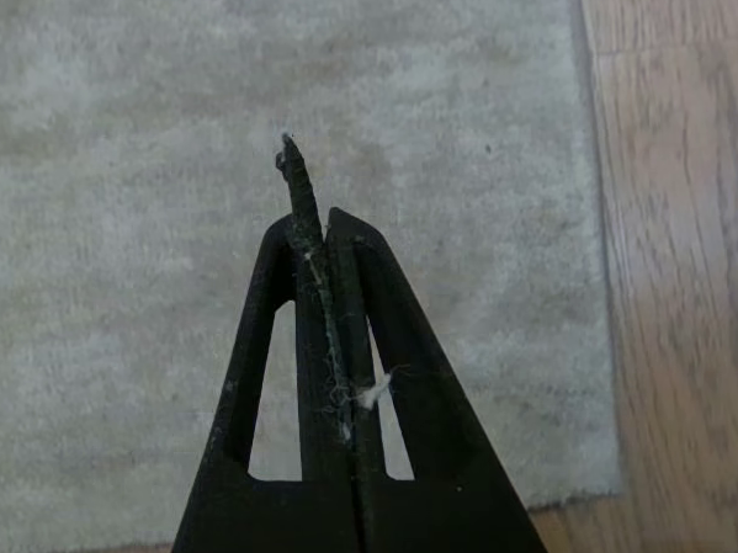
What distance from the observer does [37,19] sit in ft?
1.95

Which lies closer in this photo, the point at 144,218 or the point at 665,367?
the point at 144,218

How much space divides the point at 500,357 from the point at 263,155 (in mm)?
237

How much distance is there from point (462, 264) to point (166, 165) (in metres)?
0.24

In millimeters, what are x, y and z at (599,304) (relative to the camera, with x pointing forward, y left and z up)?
(640, -172, -22)

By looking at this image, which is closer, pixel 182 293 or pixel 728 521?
pixel 182 293

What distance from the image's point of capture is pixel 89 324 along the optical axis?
0.60 metres

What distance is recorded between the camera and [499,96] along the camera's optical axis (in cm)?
63.5

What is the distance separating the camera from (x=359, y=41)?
62.4cm

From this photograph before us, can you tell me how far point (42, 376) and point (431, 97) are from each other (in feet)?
1.22

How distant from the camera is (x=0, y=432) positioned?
23.23 inches

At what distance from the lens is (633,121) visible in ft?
2.15

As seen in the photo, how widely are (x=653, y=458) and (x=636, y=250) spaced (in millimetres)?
162

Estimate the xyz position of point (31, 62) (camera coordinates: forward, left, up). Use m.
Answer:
(0.594, 0.263, 0.168)

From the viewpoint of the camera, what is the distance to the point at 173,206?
0.61 meters

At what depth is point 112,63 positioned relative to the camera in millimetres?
602

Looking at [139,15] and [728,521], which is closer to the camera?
[139,15]

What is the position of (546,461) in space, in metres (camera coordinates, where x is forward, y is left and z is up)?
(0.630, -0.131, -0.140)

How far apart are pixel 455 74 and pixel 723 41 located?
0.698 feet

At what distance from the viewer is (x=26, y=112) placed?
0.59 meters

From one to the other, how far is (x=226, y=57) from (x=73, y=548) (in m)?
0.40
